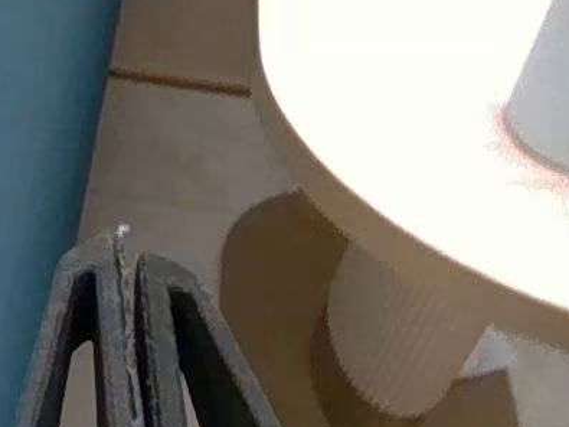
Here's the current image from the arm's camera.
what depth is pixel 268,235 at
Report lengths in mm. Approx. 1403 mm
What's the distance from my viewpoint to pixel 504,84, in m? Approx. 0.454 m
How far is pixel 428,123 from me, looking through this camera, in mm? Approx. 418 mm
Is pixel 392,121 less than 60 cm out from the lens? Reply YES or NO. YES
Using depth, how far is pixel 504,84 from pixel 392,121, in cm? Approx. 6.9 cm
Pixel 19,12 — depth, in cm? Approx. 89.3 cm
